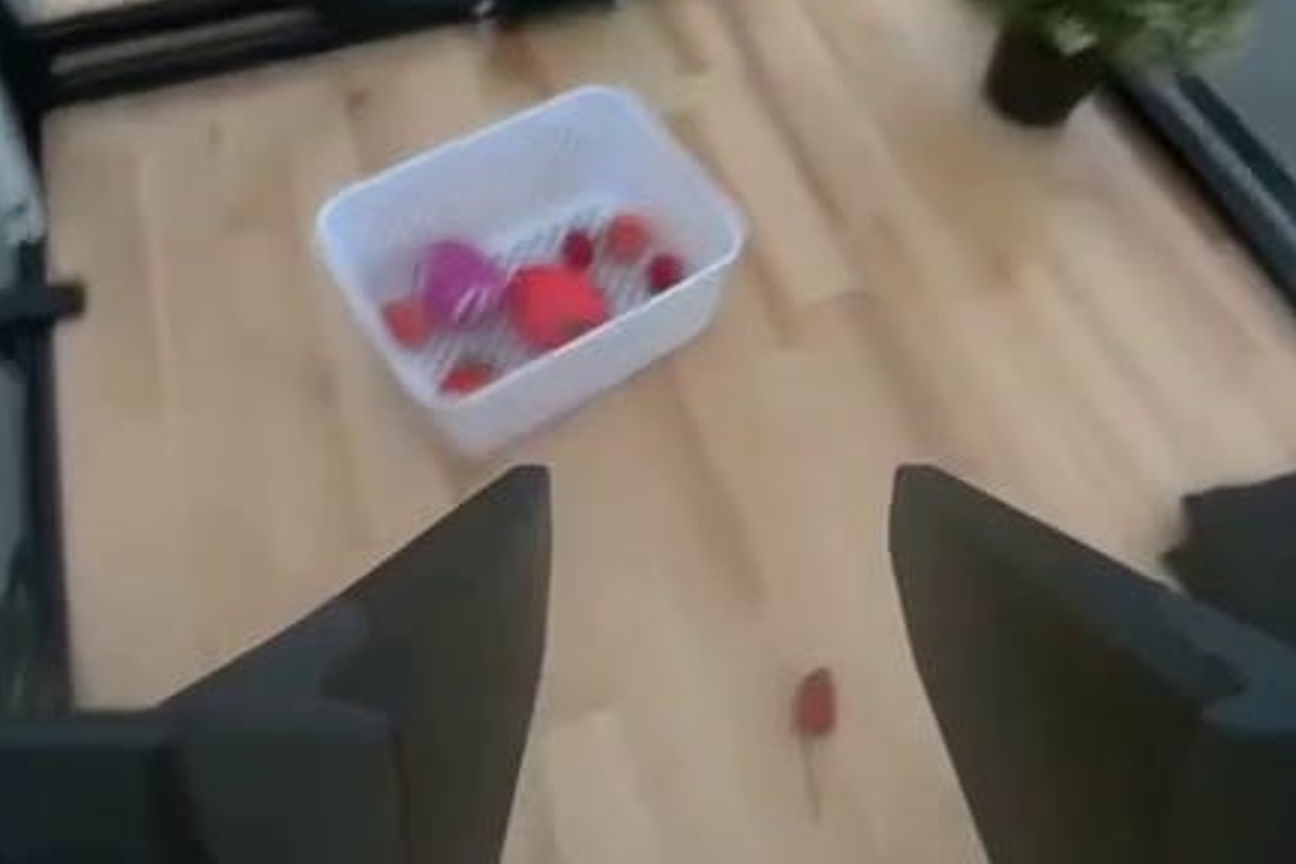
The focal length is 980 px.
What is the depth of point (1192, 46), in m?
0.552
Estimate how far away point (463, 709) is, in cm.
7.0
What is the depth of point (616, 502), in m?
0.526
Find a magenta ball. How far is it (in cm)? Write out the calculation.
Position in the image: (460, 277)
Edges: (422, 262), (494, 310)
Size in the image = √((494 − 422)² + (310 − 262)²) = 87 px
Real size ≈ 4.9 cm
Distance = focal length × real size / size in the image = 980 × 4.9 / 87 = 55.2 cm
